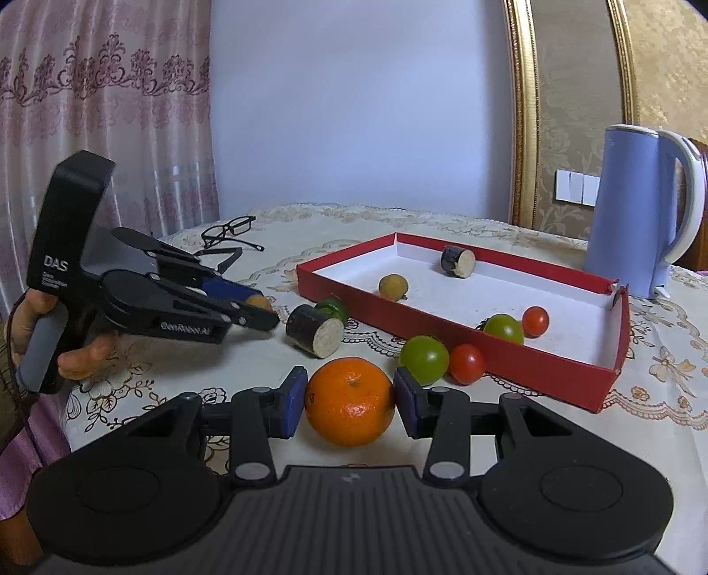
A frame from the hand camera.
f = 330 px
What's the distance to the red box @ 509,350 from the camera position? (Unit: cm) 20.3
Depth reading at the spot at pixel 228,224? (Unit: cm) 63.3
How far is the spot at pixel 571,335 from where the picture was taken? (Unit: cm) 25.7
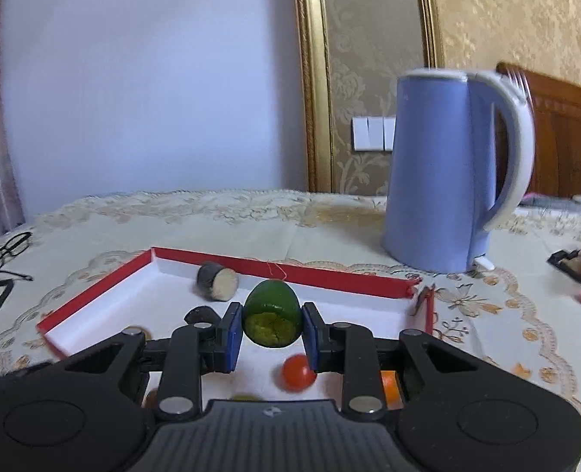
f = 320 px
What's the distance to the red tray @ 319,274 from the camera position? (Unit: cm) 31.3
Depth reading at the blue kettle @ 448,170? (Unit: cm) 31.8
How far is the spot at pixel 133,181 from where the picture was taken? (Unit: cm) 101.1
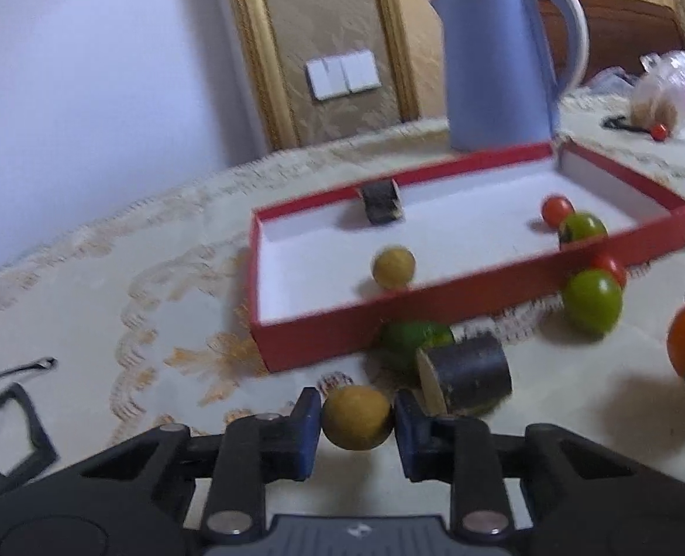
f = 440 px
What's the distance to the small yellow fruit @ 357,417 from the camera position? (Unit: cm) 13.0
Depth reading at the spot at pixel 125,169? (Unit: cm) 87.1
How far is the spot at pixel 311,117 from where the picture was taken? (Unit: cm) 94.9
